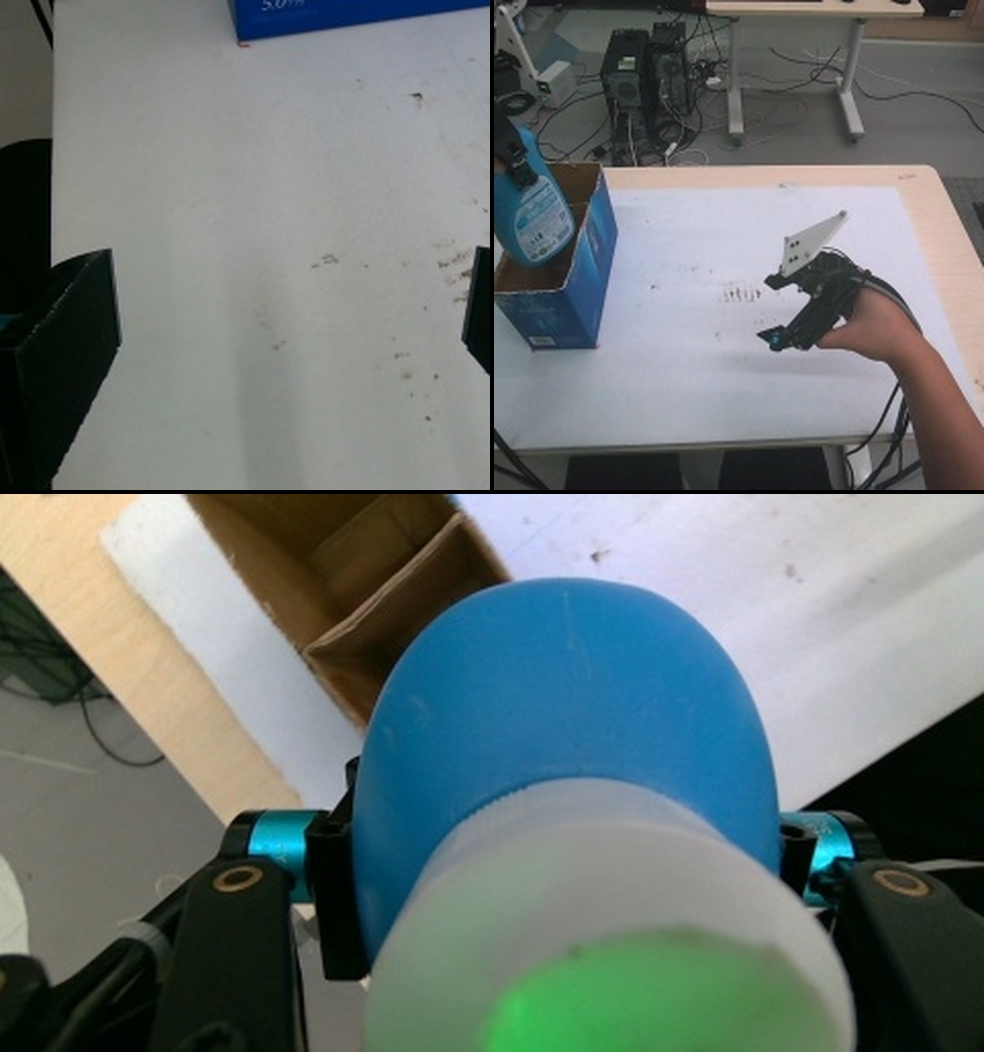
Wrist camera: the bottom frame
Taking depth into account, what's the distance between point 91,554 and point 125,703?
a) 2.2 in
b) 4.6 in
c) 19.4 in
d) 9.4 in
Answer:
b)
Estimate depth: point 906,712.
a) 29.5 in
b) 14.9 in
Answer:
b)
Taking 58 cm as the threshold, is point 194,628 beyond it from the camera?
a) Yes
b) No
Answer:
b)
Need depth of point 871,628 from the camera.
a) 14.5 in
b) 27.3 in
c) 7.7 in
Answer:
a)
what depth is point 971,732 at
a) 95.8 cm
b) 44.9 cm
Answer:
b)
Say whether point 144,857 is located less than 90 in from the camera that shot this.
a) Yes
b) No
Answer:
a)
